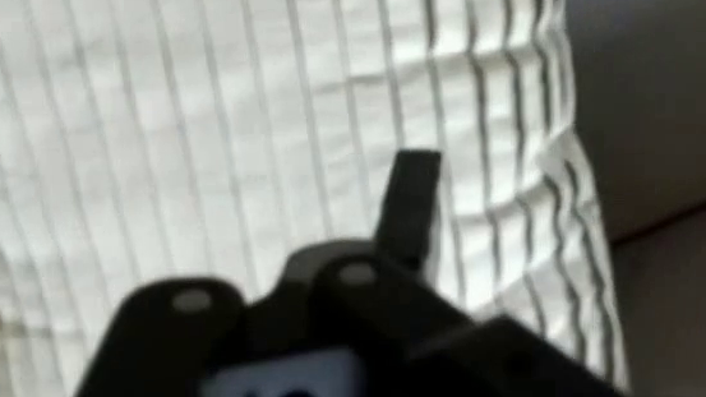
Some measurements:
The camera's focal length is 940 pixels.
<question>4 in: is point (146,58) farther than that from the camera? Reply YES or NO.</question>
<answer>YES</answer>
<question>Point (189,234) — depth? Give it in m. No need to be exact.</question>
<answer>That's 0.29 m.</answer>
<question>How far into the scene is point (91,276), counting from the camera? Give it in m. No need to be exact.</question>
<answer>It's roughly 0.31 m from the lens.</answer>
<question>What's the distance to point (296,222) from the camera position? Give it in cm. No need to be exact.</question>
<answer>I'd estimate 29 cm.</answer>
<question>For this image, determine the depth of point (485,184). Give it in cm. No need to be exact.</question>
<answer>It's roughly 28 cm from the lens.</answer>
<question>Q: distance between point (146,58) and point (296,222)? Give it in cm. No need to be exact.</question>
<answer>I get 6 cm.</answer>
